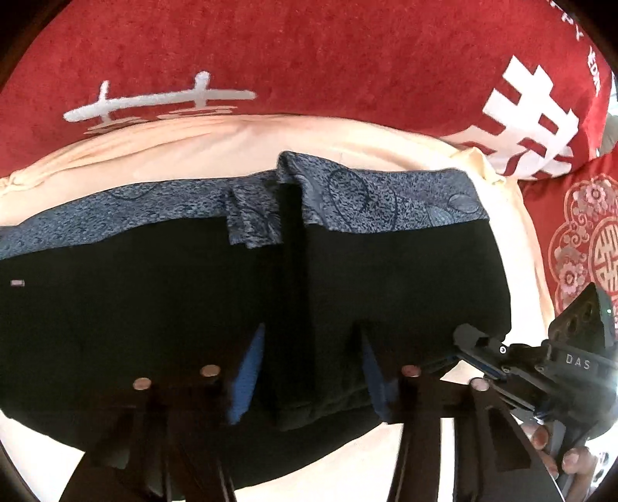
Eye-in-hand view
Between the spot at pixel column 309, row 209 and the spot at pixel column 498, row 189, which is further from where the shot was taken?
The spot at pixel column 498, row 189

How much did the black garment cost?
The photo doesn't show what the garment cost, so I can't tell.

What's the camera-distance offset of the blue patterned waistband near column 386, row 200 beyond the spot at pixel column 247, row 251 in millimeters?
21 millimeters

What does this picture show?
A black garment with a blue-grey patterned band lies partly folded on a pale peach cloth, with red fabric bearing white symbols behind it and black grippers in the foreground.

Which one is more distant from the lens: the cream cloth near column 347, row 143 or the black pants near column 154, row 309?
The cream cloth

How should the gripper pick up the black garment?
Pinch a fold gently and lift slowly.

